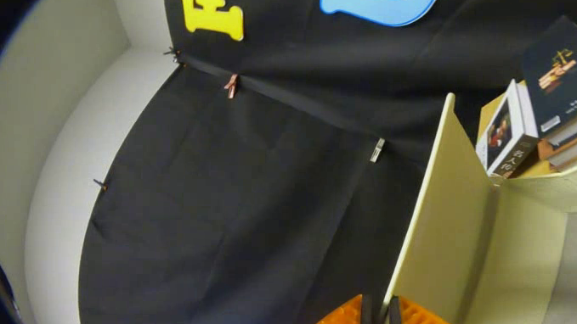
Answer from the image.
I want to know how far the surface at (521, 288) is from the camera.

21.4 centimetres.

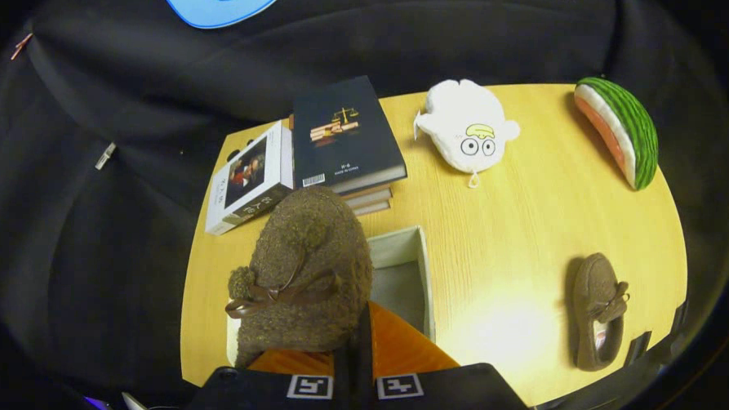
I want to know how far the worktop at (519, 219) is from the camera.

40.7 centimetres.

